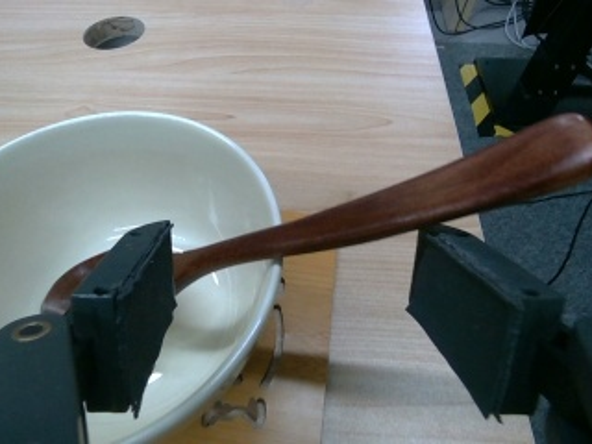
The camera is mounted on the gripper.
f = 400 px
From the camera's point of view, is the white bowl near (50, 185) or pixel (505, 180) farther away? white bowl near (50, 185)
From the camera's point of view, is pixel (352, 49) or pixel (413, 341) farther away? pixel (352, 49)
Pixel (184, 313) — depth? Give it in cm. 17.4
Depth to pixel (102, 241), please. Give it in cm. 17.1
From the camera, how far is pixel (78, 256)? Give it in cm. 16.6
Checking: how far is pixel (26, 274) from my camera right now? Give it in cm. 15.0
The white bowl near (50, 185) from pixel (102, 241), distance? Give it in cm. 3.3
